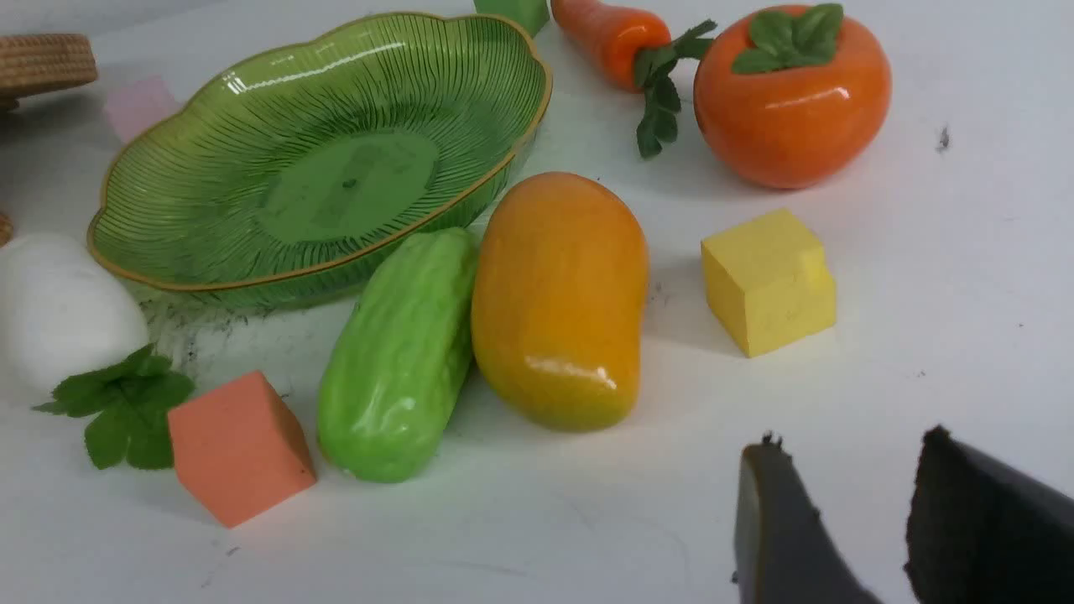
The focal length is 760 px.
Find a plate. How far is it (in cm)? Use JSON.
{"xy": [348, 145], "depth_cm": 45.9}
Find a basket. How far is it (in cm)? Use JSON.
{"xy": [46, 61], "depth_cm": 51.9}
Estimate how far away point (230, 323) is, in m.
0.365
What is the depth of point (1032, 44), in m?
0.378
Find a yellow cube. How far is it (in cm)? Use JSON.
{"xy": [769, 283], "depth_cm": 25.8}
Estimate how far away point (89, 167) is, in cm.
52.2
